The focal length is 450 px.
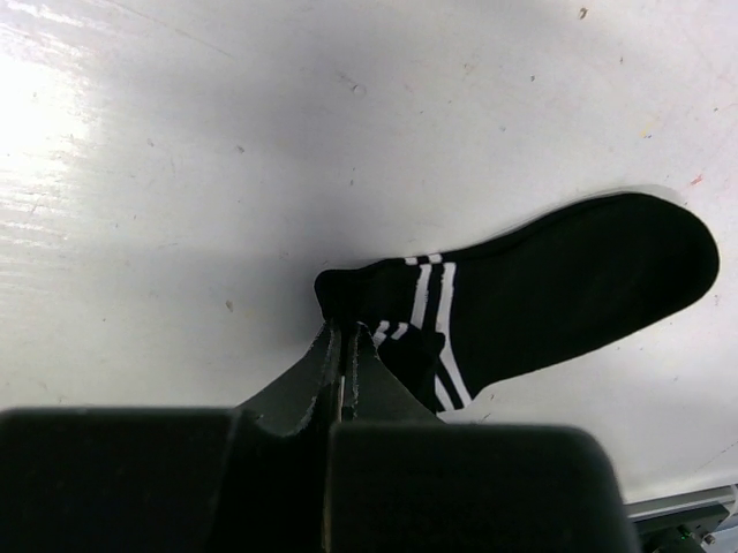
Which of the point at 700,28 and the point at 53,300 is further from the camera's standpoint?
the point at 700,28

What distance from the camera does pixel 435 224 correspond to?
158mm

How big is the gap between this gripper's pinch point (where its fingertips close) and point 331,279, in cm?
1.9

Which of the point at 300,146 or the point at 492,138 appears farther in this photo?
the point at 492,138

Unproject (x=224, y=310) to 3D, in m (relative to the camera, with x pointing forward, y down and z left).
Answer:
(0.147, 0.010, 0.047)

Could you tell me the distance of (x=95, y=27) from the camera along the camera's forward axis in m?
0.099

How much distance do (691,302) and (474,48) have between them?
18.5 cm

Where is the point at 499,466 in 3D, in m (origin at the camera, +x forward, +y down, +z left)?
(0.032, 0.013, -0.009)

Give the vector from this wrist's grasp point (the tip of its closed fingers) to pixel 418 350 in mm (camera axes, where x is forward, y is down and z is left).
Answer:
(36, 12, -27)

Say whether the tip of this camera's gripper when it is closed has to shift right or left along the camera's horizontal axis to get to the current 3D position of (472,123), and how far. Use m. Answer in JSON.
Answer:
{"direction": "right", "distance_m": 0.039}

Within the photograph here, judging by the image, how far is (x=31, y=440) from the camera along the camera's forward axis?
0.106 feet

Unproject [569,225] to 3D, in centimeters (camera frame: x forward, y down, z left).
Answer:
(17.6, -2.1, -7.9)

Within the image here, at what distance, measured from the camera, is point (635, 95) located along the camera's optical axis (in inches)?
6.26

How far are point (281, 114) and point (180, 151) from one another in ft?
0.094

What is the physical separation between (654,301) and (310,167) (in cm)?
18.4

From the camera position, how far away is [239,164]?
4.93 inches

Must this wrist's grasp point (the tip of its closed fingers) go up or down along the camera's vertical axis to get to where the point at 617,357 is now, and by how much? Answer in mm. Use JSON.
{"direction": "down", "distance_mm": 26}

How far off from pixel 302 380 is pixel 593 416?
9.54 inches

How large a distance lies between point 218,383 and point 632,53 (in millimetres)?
182

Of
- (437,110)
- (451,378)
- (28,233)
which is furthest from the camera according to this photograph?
(451,378)

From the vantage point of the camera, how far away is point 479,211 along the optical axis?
0.162 metres

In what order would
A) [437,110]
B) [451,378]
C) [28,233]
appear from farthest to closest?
[451,378] → [437,110] → [28,233]

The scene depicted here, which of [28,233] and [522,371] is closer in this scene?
[28,233]

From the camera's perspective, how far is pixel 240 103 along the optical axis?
0.117m

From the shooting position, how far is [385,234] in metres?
0.153

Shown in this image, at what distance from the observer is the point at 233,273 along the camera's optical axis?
14.2 centimetres
